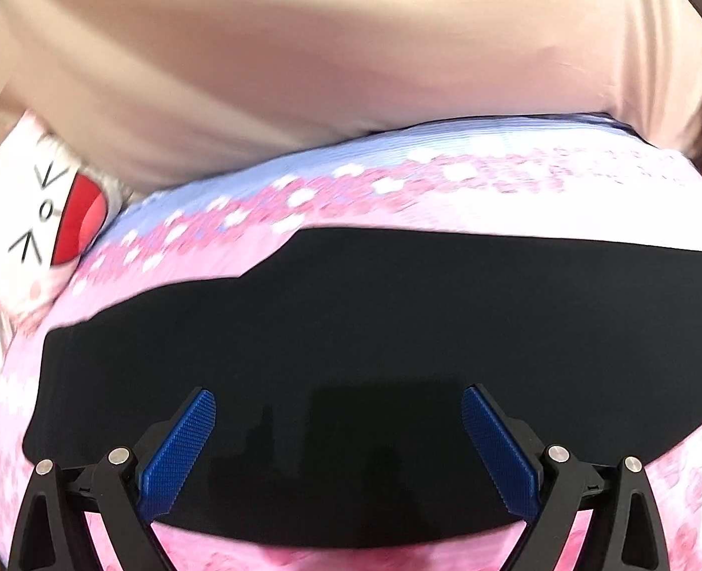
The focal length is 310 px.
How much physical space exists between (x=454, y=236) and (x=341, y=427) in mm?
165

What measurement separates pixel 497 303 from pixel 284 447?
0.158 metres

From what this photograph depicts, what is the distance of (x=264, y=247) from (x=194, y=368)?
14.9 cm

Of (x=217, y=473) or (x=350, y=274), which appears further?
(x=350, y=274)

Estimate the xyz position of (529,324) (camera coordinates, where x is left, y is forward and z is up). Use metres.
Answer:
(-0.113, 0.172, -0.023)

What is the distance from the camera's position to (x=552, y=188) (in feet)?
0.931

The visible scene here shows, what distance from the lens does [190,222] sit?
1.287ft

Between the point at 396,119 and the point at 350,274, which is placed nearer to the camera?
the point at 350,274

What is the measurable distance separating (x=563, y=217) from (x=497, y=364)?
7.58 inches

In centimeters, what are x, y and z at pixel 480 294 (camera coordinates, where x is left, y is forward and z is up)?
(-8.6, 19.4, -0.5)

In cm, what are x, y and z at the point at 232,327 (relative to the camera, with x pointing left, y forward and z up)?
(8.6, 21.2, -3.0)

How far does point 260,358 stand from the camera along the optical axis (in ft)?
0.628

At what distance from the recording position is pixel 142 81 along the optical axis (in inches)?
11.46

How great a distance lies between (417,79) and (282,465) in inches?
16.24

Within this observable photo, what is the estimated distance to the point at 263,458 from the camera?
0.147m

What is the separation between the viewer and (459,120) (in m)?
0.407

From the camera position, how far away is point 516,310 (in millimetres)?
180

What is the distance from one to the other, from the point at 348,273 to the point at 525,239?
0.147 metres

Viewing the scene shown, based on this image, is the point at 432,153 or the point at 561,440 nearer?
the point at 561,440

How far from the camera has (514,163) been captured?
12.97 inches

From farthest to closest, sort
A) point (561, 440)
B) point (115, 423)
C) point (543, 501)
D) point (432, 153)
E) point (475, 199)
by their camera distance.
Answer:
point (432, 153)
point (475, 199)
point (115, 423)
point (561, 440)
point (543, 501)

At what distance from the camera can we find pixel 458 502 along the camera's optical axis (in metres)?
0.114

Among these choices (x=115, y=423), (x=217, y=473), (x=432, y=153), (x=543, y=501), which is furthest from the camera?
(x=432, y=153)
